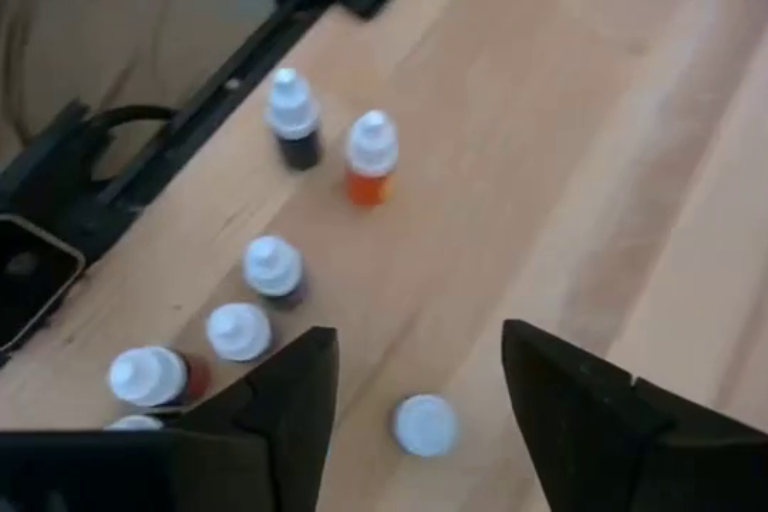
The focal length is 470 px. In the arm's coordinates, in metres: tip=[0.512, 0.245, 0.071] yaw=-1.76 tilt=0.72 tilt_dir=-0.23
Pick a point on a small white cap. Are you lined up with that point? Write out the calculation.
Small white cap: at (424, 413)
Going straight down, the gripper lands at: (400, 372)
Error right in the picture ≈ 0.004 m
Error up in the picture ≈ -0.016 m
Picture right, in the arm's axes = (cos(yaw), sin(yaw)) = (cos(-1.76), sin(-1.76)) = (-0.188, -0.982)
Picture up, in the arm's axes = (-sin(yaw), cos(yaw)) = (0.982, -0.188)
Move = error right · picture right + error up · picture up = 0.004 · (-0.188, -0.982) + (-0.016) · (0.982, -0.188) = (-0.016, -0.001) m
Goal = tip + move = (0.512, 0.245) + (-0.016, -0.001) = (0.496, 0.244) m
Distance to move = √((-0.016)² + (-0.001)²) = 0.016 m
Lined up (within 0.02 m)? 0.016 < 0.02, so yes
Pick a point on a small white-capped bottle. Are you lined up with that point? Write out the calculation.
Small white-capped bottle: at (292, 115)
Going straight down, the gripper lands at: (400, 372)
Error right in the picture ≈ -0.039 m
Error up in the picture ≈ 0.082 m
Picture right, in the arm's axes = (cos(yaw), sin(yaw)) = (cos(-1.76), sin(-1.76)) = (-0.188, -0.982)
Picture up, in the arm's axes = (-sin(yaw), cos(yaw)) = (0.982, -0.188)
Move = error right · picture right + error up · picture up = -0.039 · (-0.188, -0.982) + 0.082 · (0.982, -0.188) = (0.088, 0.023) m
Goal = tip + move = (0.512, 0.245) + (0.088, 0.023) = (0.600, 0.268) m
Distance to move = √(0.088² + 0.023²) = 0.091 m
Lined up (within 0.02 m)? 0.091 ≥ 0.02, so no
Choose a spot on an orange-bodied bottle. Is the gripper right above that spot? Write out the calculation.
Orange-bodied bottle: at (373, 134)
Going straight down, the gripper lands at: (400, 372)
Error right in the picture ≈ -0.011 m
Error up in the picture ≈ 0.074 m
Picture right, in the arm's axes = (cos(yaw), sin(yaw)) = (cos(-1.76), sin(-1.76)) = (-0.188, -0.982)
Picture up, in the arm's axes = (-sin(yaw), cos(yaw)) = (0.982, -0.188)
Move = error right · picture right + error up · picture up = -0.011 · (-0.188, -0.982) + 0.074 · (0.982, -0.188) = (0.075, -0.003) m
Goal = tip + move = (0.512, 0.245) + (0.075, -0.003) = (0.587, 0.242) m
Distance to move = √(0.075² + (-0.003)²) = 0.075 m
Lined up (within 0.02 m)? 0.075 ≥ 0.02, so no
